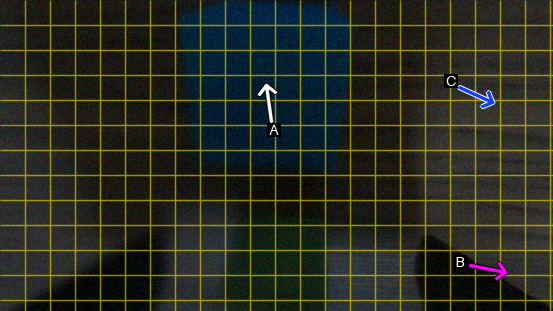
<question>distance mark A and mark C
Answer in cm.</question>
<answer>6.2 centimetres</answer>
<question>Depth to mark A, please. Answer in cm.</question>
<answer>5.4 centimetres</answer>
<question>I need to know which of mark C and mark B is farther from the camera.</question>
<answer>mark B</answer>
